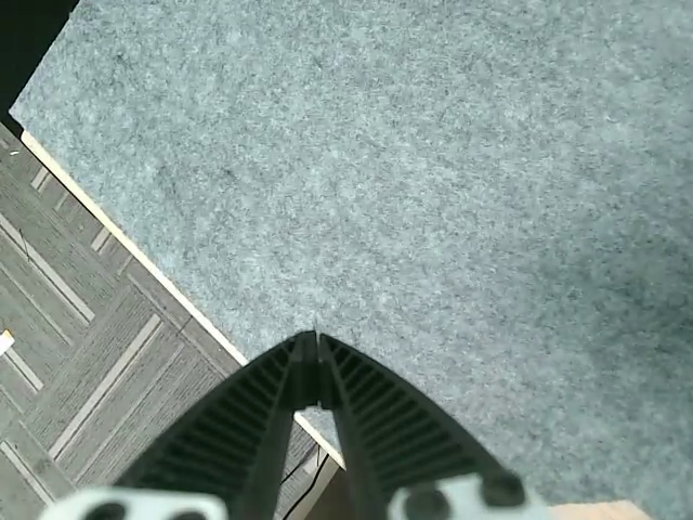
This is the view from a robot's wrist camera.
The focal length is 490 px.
- Which sits in front relative to the camera, the surface at [668, 242] or the floor seen at [65, 359]?
- The surface at [668, 242].
- Which sits in front relative to the camera, the surface at [114, 453] or the surface at [435, 17]?
- The surface at [435, 17].
- Which sits in front relative to the camera, the surface at [495, 280] or the surface at [210, 340]?
- The surface at [495, 280].
- What distance is the surface at [630, 321] from the camera at?
- Around 0.236 metres.
- how far away is the surface at [593, 40] from the camera in this shot
- Around 0.238 metres.
- Quick check: how far is the floor seen at [65, 359] from the surface at [435, 17]?
- Around 1.246 metres.
